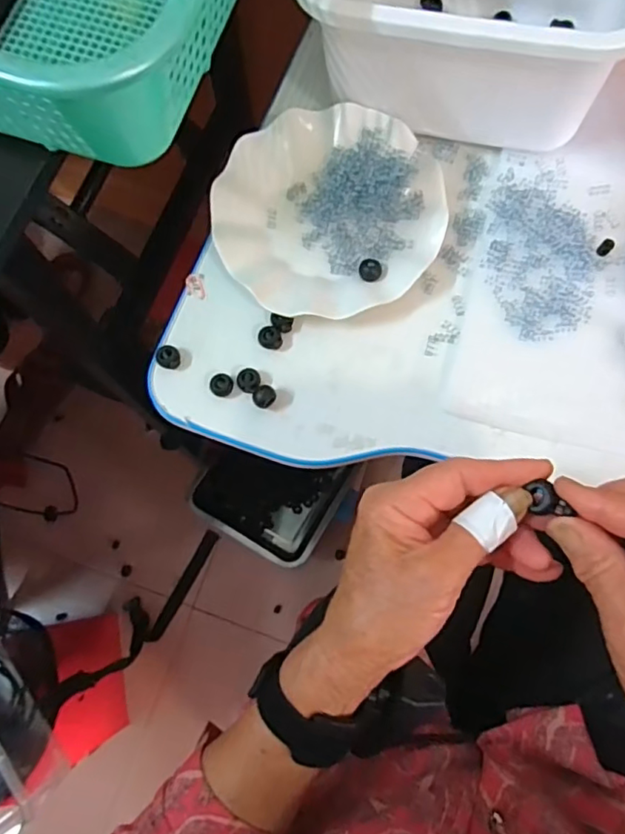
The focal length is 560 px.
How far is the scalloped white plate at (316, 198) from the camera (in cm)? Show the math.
Edge pixels: (210, 211), (449, 212)
Physical span ≈ 19.4 cm
Span in pixels = √((449 − 210)² + (212 − 211)²) = 239 px
Distance from the camera = focal length × physical span / span in pixels = 560 × 19.4 / 239 = 45.5 cm
